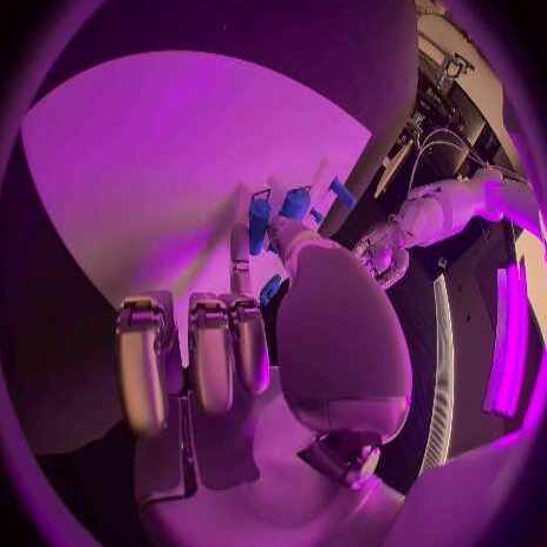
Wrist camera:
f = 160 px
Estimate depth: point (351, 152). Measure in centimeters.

21.4

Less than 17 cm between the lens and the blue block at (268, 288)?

No.

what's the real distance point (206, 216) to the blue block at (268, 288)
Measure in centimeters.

25.6

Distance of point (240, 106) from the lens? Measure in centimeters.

7.0

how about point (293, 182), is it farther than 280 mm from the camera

No.

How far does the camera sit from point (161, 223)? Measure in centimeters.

8.0

